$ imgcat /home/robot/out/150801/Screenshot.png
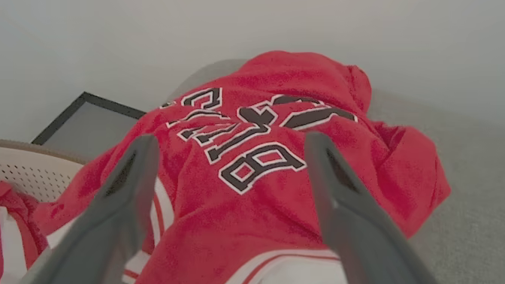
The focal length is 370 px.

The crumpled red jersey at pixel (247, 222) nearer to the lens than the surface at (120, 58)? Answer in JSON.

{"answer": true}

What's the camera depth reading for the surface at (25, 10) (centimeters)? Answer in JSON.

{"answer_cm": 55}

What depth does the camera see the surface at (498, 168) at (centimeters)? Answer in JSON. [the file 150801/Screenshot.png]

{"answer_cm": 34}

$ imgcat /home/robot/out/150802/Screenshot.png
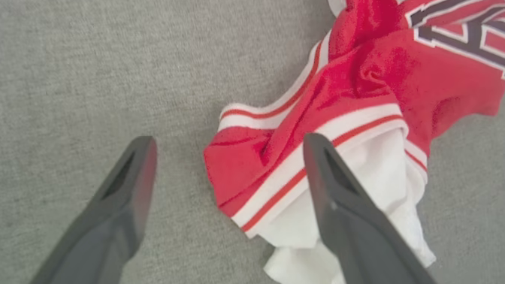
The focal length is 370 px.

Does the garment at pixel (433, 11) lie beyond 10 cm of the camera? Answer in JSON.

{"answer": true}

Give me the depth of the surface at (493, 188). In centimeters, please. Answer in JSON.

{"answer_cm": 27}

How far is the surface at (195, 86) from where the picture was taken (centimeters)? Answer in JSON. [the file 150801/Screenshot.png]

{"answer_cm": 42}

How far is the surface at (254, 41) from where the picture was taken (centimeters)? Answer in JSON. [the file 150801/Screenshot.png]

{"answer_cm": 55}

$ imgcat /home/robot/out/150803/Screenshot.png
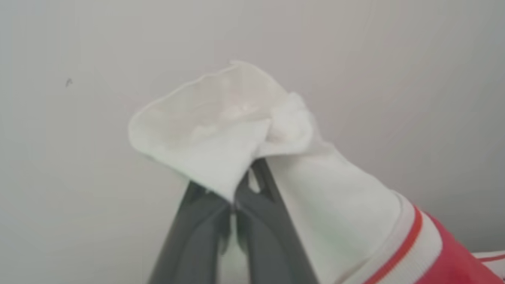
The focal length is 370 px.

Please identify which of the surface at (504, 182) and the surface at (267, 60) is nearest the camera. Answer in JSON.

{"answer": "surface at (267, 60)"}

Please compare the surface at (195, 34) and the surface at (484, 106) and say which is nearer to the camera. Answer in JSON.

{"answer": "surface at (195, 34)"}

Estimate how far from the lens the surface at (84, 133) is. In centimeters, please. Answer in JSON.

{"answer_cm": 35}

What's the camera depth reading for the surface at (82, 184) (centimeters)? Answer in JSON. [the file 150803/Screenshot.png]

{"answer_cm": 39}

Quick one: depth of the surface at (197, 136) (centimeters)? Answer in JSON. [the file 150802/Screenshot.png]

{"answer_cm": 20}

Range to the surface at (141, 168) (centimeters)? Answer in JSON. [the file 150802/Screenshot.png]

{"answer_cm": 9}

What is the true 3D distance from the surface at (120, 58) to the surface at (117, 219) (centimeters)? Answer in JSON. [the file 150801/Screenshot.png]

{"answer_cm": 67}

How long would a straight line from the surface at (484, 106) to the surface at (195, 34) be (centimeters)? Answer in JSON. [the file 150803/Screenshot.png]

{"answer_cm": 34}

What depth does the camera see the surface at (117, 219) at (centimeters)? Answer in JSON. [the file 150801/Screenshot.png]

{"answer_cm": 7}

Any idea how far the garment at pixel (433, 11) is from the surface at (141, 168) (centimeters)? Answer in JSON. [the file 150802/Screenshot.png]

{"answer_cm": 17}

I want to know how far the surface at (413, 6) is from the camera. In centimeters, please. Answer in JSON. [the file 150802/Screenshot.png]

{"answer_cm": 19}

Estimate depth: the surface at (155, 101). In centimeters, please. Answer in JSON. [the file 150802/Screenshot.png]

{"answer_cm": 19}

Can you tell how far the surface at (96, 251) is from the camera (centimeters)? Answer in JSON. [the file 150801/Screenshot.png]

{"answer_cm": 7}

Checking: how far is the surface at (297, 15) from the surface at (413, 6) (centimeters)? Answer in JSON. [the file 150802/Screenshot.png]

{"answer_cm": 7}

